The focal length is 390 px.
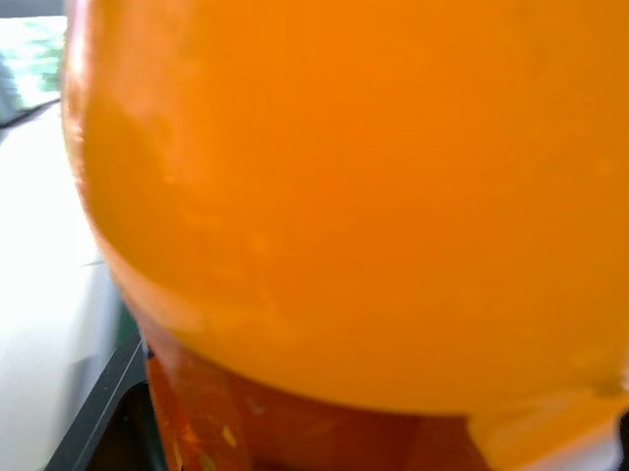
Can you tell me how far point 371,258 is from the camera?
77 mm

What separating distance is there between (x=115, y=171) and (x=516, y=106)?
9.0 cm

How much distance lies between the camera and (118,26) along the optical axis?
0.290 feet

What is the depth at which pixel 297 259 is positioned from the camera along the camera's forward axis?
7.9 cm

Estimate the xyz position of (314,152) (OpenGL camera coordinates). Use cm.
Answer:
(0.0, 1.7, -7.8)

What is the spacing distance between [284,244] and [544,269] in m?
0.054

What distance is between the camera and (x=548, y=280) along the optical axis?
3.15 inches

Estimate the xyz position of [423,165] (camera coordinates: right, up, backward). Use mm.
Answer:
(21, 14, -76)

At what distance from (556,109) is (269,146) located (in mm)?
59

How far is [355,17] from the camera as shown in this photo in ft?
0.257

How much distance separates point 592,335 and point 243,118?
0.088 meters

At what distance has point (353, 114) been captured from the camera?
77mm

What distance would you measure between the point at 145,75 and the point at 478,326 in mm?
91

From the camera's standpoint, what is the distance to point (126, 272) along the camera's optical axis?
0.090m

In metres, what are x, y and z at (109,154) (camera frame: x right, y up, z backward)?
(-0.049, 0.020, -0.093)

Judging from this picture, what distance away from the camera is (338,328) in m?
0.078

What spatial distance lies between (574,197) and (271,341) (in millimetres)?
69

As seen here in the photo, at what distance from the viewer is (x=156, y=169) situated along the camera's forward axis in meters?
0.086
